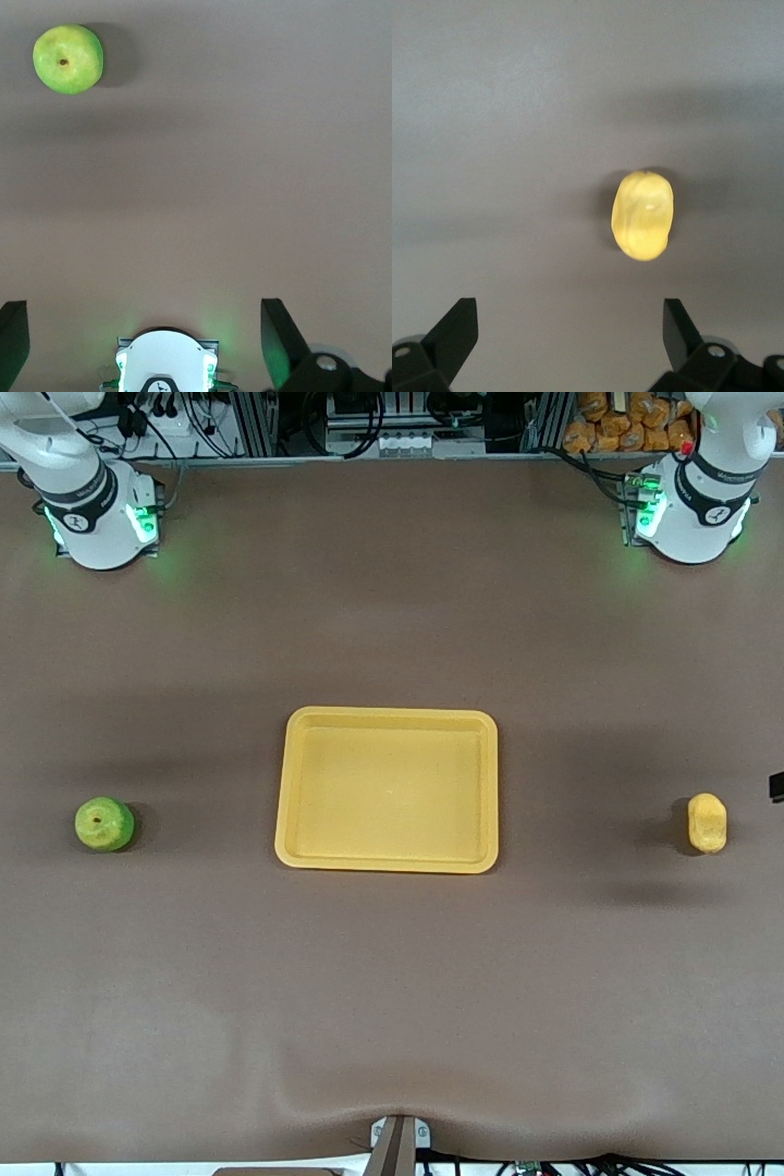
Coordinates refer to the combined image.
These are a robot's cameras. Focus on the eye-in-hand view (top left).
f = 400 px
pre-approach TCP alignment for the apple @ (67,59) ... 10.3 centimetres to the left; 14.2 centimetres up.
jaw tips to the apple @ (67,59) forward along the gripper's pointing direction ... 29.7 centimetres.
